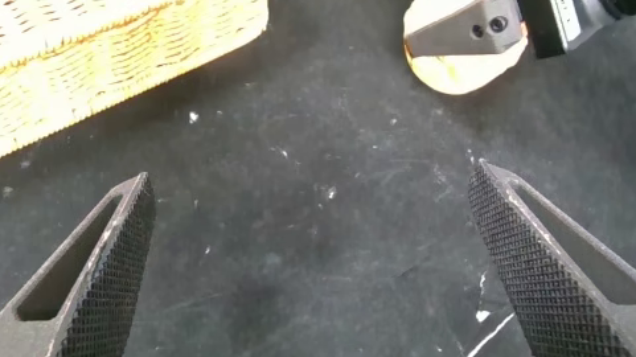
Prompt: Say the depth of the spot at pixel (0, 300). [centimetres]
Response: The depth is 18.0 centimetres.

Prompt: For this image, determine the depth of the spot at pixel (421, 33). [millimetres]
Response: Looks like 278 millimetres.

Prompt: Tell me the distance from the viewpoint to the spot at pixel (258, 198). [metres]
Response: About 0.234 metres from the camera.

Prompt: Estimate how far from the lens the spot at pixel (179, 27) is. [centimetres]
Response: Approximately 21.8 centimetres.

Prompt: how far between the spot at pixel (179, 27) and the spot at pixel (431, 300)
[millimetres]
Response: Roughly 198 millimetres.

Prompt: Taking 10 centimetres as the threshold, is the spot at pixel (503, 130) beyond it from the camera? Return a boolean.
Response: true

